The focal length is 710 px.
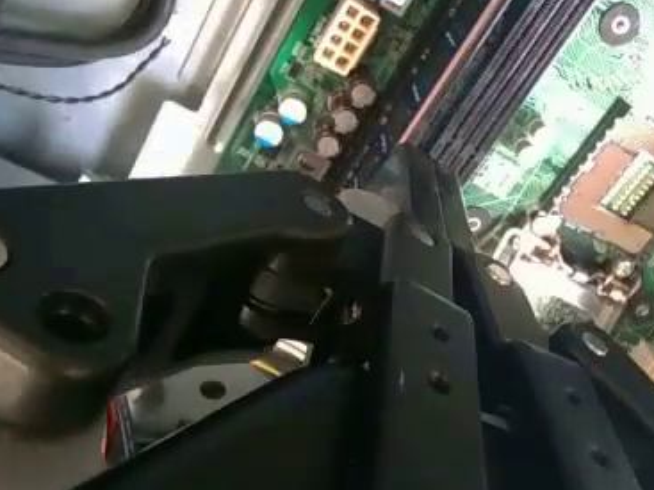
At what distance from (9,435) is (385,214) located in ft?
0.248

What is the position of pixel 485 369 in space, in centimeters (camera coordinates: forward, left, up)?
(10.1, -2.3, -1.8)

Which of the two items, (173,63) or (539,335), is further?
(173,63)

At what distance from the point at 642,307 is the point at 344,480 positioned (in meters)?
0.202

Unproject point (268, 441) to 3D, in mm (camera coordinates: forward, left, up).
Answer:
(75, 6, -20)

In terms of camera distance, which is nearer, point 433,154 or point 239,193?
point 239,193

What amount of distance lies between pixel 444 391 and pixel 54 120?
178mm

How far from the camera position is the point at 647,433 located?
0.096 meters

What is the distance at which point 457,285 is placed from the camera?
11.8 cm

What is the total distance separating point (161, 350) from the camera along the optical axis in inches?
3.80

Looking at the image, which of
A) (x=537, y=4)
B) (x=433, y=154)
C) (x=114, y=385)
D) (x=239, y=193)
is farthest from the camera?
(x=433, y=154)

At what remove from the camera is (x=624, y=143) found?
208 mm

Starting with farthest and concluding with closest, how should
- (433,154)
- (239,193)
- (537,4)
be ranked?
1. (433,154)
2. (537,4)
3. (239,193)

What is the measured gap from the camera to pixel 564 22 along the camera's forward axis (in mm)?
185

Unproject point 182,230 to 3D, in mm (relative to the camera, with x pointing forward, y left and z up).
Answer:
(91, 18, 2)

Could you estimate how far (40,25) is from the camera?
0.207 metres

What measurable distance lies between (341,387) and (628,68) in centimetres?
15.5

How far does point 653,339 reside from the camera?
25.0 cm

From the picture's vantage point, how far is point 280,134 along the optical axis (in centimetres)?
19.9

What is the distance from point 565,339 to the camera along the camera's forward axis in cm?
11.1

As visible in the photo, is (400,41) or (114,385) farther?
(400,41)

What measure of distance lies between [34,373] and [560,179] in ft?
0.600

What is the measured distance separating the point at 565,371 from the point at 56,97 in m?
0.175
